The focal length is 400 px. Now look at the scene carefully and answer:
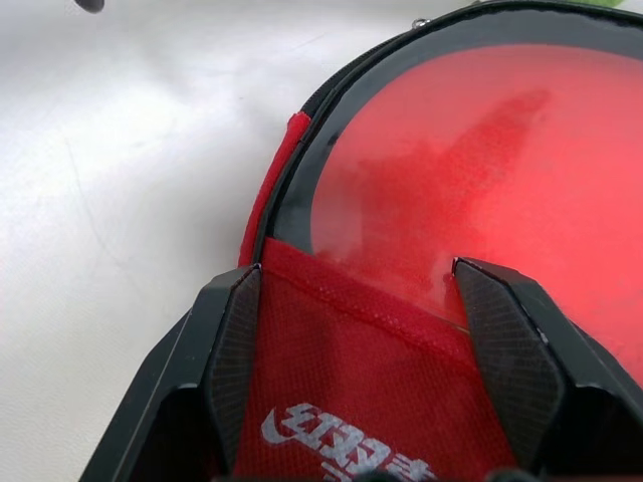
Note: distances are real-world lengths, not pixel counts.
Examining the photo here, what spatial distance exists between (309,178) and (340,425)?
0.067 metres

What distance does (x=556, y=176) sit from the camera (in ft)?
0.389

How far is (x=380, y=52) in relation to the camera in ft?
0.420

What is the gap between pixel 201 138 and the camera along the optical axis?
0.170 metres

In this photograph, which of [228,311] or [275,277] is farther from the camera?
[275,277]

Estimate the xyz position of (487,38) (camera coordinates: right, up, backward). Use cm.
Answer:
(6.0, 7.1, -13.9)

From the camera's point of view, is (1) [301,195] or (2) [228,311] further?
(1) [301,195]

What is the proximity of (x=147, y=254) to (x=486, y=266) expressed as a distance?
11.0 cm

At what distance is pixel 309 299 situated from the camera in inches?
3.97

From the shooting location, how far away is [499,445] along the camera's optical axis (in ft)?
0.259

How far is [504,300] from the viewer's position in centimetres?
7.4

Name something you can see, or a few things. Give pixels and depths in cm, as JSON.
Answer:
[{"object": "table tennis paddle", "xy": [521, 191], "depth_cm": 11.7}]

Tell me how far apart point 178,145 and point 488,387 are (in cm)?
14.7

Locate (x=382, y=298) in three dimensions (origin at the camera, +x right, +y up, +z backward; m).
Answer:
(0.017, -0.015, -0.100)

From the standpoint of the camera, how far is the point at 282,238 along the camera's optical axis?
0.360 ft

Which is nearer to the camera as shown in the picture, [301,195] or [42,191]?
[301,195]

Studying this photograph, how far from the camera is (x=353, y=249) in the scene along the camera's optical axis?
10.9 centimetres

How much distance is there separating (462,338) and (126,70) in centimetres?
19.8
